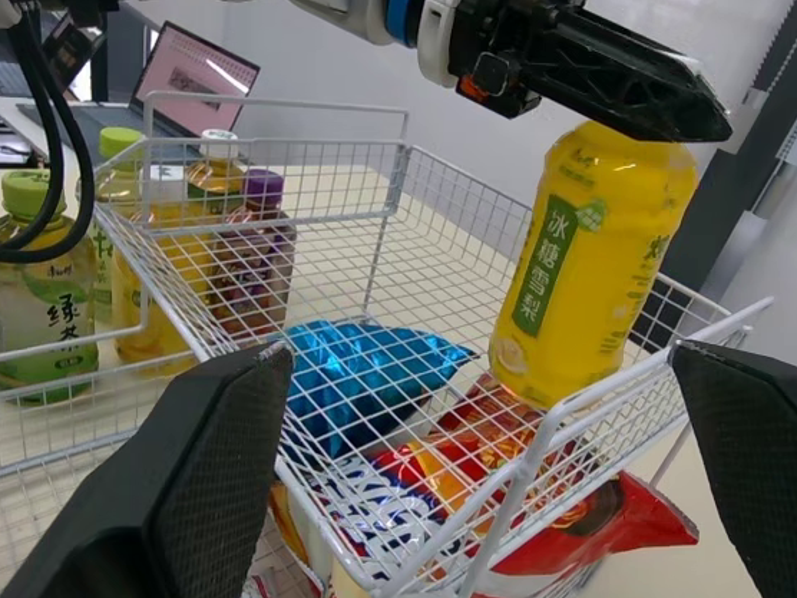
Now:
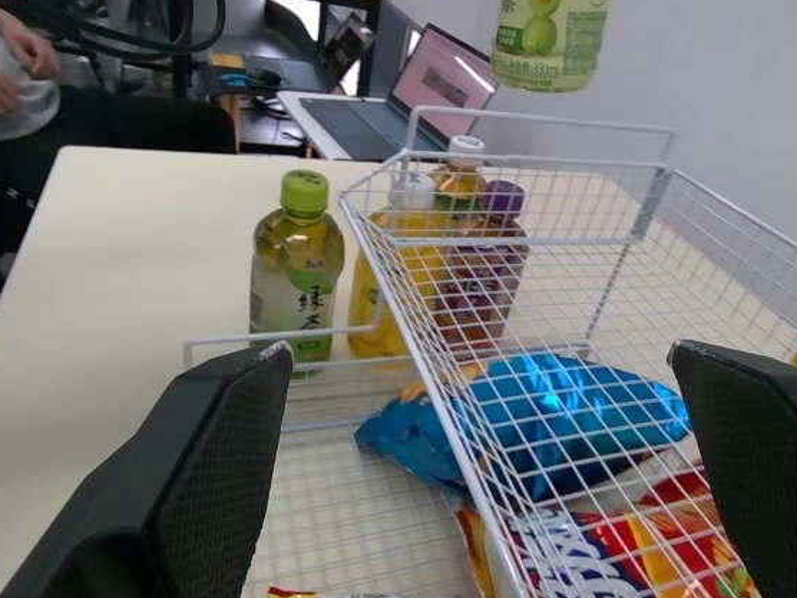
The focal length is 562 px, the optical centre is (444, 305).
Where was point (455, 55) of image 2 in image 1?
[202, 55]
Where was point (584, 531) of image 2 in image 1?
[381, 471]
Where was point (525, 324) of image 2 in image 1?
[305, 305]
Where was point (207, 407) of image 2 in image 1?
on the gripper
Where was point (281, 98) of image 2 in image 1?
out of view
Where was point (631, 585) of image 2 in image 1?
[420, 499]
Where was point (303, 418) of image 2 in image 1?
[74, 440]
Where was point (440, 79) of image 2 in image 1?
[190, 82]
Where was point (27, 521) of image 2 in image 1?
out of view
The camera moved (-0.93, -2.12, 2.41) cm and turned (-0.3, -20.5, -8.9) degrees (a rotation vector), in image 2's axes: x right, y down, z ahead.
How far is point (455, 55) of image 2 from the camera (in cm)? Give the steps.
Match in image 1: (202, 55)
Lens distortion: small
With the camera's turn undone = (202, 55) rotated by (0.3, 20.5, 8.9) degrees = (453, 52)
Shift in y = 52 - 55 = -3 px, too small to triangulate
Estimated depth ≈ 121.1 cm
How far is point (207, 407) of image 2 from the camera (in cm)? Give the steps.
Match in image 1: it moves with the camera, so can't triangulate
Estimated depth ≈ 7.0 cm
